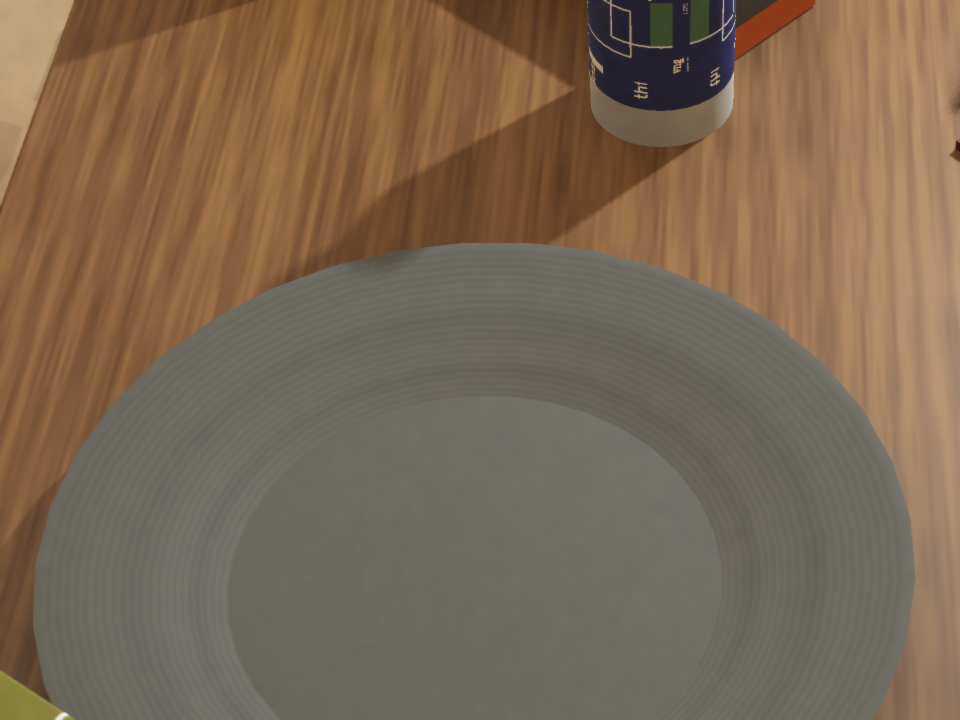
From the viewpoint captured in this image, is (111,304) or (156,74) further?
(156,74)

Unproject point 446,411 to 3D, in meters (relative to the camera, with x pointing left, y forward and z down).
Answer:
(0.010, 0.639, 0.015)

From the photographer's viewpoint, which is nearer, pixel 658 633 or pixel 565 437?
pixel 658 633

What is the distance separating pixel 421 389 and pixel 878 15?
0.228 metres

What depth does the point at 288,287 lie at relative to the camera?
657mm

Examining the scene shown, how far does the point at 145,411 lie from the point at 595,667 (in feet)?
0.489

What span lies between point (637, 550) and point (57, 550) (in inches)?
6.05

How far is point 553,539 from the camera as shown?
1.981 feet

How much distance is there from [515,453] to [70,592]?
128 millimetres

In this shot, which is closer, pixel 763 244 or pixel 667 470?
pixel 667 470

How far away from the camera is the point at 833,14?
29.98 inches

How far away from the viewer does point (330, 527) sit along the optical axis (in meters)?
0.611

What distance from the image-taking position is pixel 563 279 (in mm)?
656

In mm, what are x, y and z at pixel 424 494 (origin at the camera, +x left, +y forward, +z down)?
(15, 618, 37)

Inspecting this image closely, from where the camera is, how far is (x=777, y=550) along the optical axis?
590 mm

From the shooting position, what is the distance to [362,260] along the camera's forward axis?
663 millimetres

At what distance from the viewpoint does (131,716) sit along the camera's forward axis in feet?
1.834
